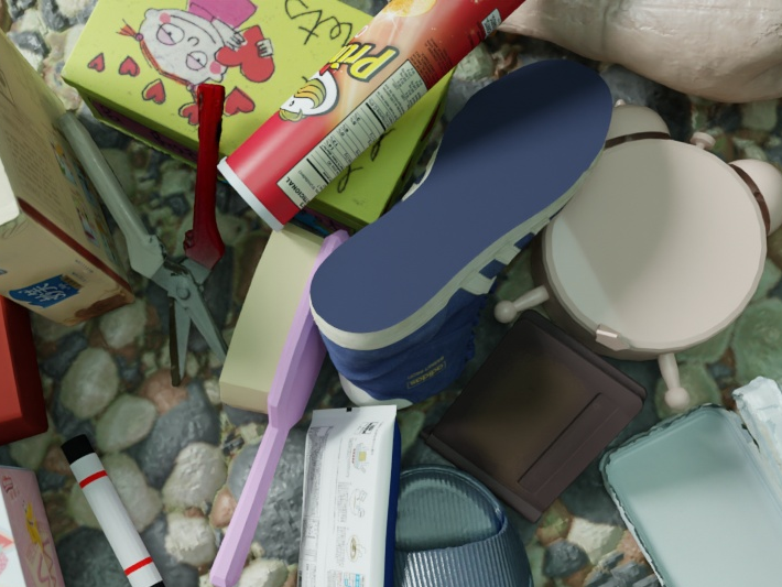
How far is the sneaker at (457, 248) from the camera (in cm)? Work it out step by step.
Opposite edges: (605, 81), (339, 376)
Physical span across the view ≈ 24.1 cm
Span in pixels = √((605 − 339)² + (376 − 81)²) = 397 px
Focal length ≈ 1010 px
Distance from the camera = focal length × physical span ÷ span in pixels = 1010 × 24.1 ÷ 397 = 61.3 cm
